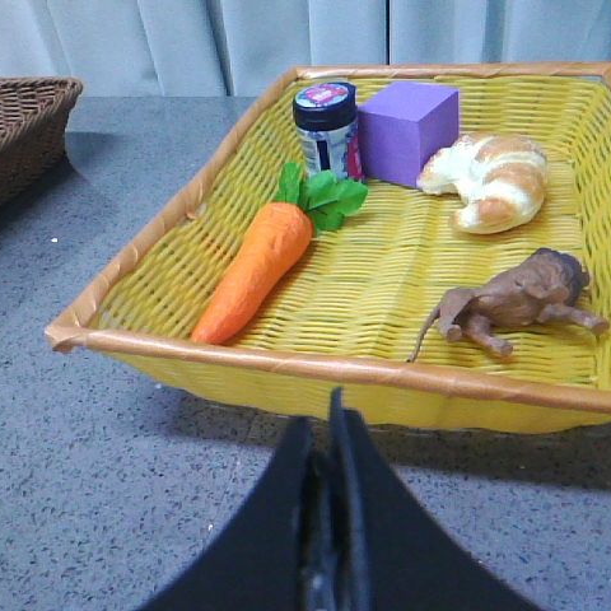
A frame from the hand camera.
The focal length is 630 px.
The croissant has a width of 3.7 inches.
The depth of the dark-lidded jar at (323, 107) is 17.8 inches.
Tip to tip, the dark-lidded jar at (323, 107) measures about 2.6 inches.
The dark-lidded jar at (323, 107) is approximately 1.7 inches in width.
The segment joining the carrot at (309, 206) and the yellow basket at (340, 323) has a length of 4.6 inches.
